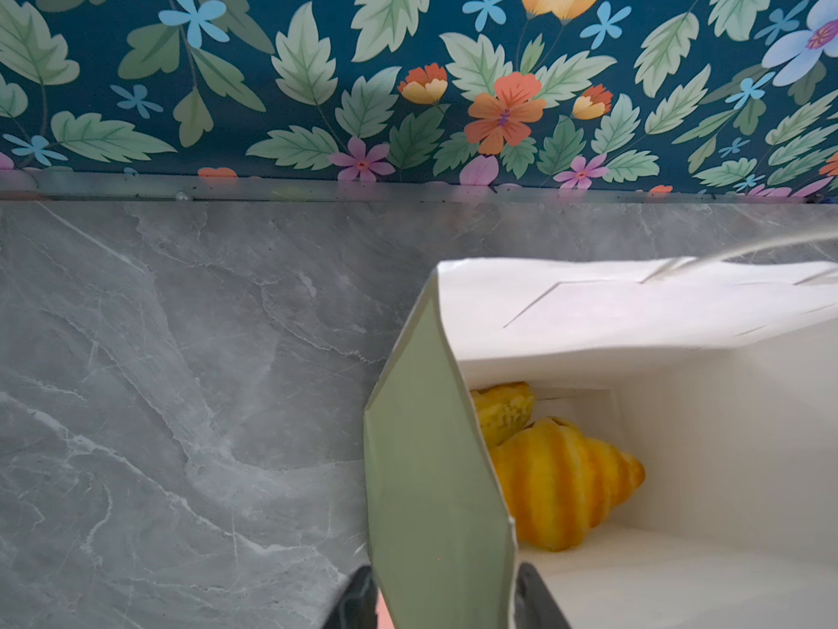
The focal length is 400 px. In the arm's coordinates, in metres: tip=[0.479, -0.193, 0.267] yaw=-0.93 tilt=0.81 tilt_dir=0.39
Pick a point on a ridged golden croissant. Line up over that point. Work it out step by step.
Ridged golden croissant: pixel (568, 476)
Where the gripper would land: (398, 553)
Error right in the image ~ 0.119 m
Error up in the image ~ 0.031 m
Image right, in the arm's axes = (cos(yaw), sin(yaw)) = (cos(-0.93), sin(-0.93)) = (0.598, -0.802)
Image up, in the arm's axes = (-sin(yaw), cos(yaw)) = (0.802, 0.598)
Move = error right * image right + error up * image up = 0.119 * (0.598, -0.802) + 0.031 * (0.802, 0.598) = (0.096, -0.077) m
Target = tip + move = (0.479, -0.193) + (0.096, -0.077) = (0.575, -0.270) m
Distance to move = sqrt(0.096**2 + (-0.077)**2) = 0.123 m
Lined up before moving (within 0.02 m)? 0.123 >= 0.02, so no
